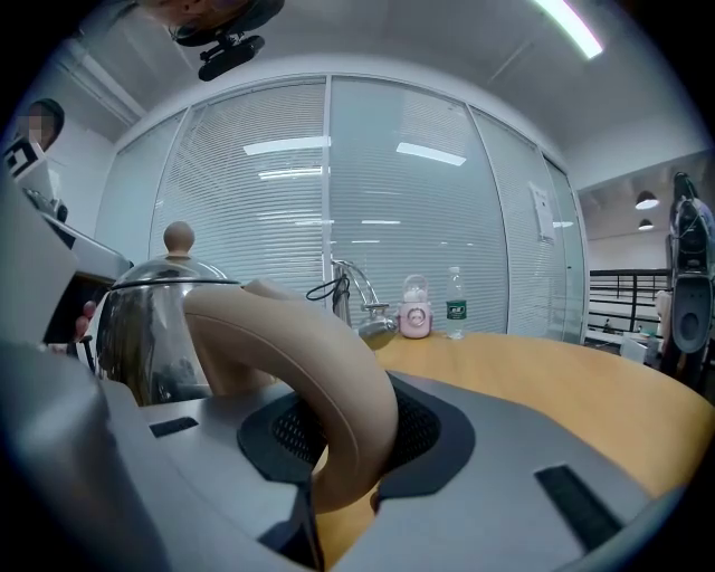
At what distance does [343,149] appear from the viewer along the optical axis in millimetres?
716

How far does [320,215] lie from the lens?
718 mm

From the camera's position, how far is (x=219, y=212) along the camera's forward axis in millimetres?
639

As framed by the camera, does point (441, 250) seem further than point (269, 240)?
Yes

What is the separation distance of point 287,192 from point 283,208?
0.266 feet

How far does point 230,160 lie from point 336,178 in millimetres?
592

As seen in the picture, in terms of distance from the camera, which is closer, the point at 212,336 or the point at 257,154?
the point at 212,336

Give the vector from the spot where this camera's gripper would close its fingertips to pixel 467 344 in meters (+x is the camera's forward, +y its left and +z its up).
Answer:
(0.310, -0.317, -0.113)

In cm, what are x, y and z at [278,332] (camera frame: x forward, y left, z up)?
(6.4, 3.2, -1.9)

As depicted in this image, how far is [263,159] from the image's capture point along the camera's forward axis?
662 millimetres

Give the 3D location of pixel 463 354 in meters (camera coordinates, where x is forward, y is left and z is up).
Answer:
(0.361, -0.258, -0.169)

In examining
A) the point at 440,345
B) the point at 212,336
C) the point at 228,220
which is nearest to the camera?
the point at 212,336

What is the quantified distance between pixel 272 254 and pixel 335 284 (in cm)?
48.2

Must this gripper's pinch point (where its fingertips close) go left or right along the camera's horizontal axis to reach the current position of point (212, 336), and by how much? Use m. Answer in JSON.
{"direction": "left", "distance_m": 0.062}

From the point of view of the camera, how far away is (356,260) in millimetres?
739

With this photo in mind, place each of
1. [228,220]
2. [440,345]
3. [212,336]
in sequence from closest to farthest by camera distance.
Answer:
[212,336] < [440,345] < [228,220]

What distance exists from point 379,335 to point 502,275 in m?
1.016

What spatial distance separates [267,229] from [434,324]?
35.50 inches

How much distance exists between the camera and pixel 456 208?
78.8 centimetres

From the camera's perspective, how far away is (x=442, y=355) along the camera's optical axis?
37.4cm

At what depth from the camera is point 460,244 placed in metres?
0.792

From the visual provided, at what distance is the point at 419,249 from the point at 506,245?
635mm

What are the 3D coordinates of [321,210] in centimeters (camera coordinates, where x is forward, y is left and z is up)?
(71.7, 16.9, 34.4)

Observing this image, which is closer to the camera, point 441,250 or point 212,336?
point 212,336

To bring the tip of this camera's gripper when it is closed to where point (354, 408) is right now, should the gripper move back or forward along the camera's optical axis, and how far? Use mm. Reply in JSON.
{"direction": "back", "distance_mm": 44}

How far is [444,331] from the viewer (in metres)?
0.551

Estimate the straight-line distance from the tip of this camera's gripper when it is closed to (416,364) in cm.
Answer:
30.7
